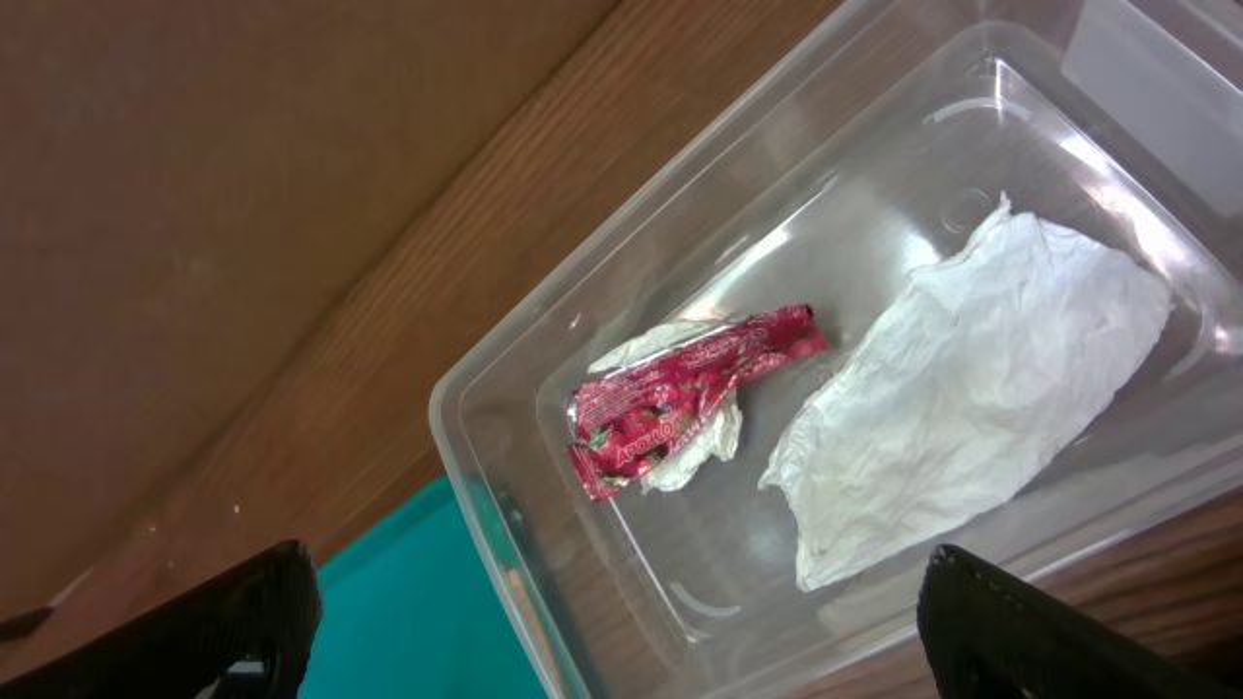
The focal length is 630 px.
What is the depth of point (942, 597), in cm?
8.9
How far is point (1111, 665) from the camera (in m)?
0.060
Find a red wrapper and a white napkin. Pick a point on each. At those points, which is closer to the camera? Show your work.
Red wrapper: pixel (641, 408), depth ≈ 31.5 cm
White napkin: pixel (1016, 332), depth ≈ 26.2 cm
Comparison: 26.2 < 31.5
Closer: white napkin
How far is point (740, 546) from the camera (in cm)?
33.0
